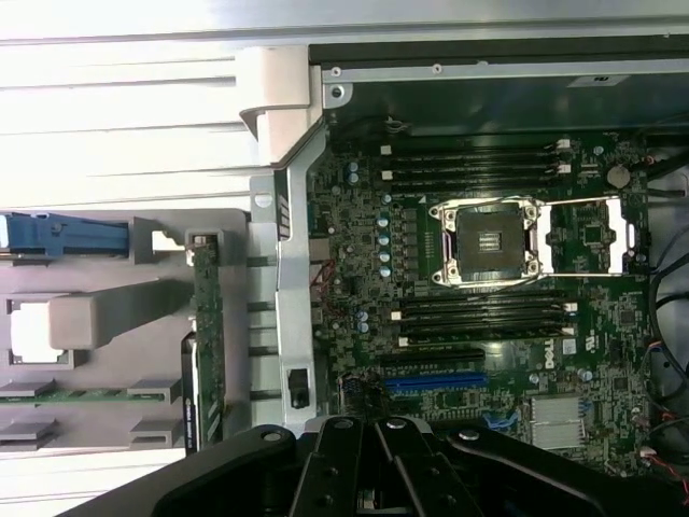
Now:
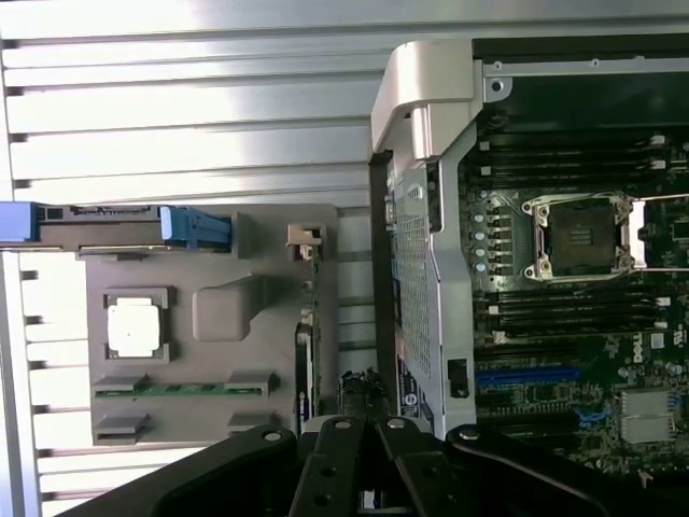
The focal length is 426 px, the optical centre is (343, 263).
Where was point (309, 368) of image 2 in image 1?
[195, 375]
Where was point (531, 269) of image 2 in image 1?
[439, 274]
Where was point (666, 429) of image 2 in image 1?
[577, 435]
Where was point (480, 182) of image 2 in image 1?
[384, 186]
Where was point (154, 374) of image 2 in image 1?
[61, 379]
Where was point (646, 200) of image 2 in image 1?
[552, 205]
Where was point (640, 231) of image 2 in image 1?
[548, 235]
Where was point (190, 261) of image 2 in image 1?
[97, 266]
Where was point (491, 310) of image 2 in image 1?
[394, 316]
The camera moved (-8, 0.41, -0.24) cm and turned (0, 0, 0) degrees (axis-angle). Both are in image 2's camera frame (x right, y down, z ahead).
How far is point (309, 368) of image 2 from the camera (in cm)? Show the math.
Same point in image 1: (195, 375)
Lens distortion: small
Without the rotation = (195, 375) rotated by (0, 0, 0) degrees = (195, 375)
Parallax in x = 195 - 309 = -114 px
Pixels from centre = 195 - 343 = -148 px
Depth = (focal length * move right - pixels from centre * move ahead) / parallax = (426 * (-8) - (-148) * (-0.24)) / (-114) = (-3408 - 35.52) / (-114) = -3443.52 / (-114) = 30.2 cm
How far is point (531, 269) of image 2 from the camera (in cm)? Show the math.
Same point in image 1: (439, 274)
Lens distortion: small
Without the rotation = (439, 274) rotated by (0, 0, 0) degrees = (439, 274)
Parallax in x = 439 - 531 = -92 px
Pixels from centre = 439 - 343 = 96 px
Depth = (focal length * move right - pixels from centre * move ahead) / parallax = (426 * (-8) - 96 * (-0.24)) / (-92) = (-3408 - (-23.04)) / (-92) = -3384.96 / (-92) = 36.8 cm
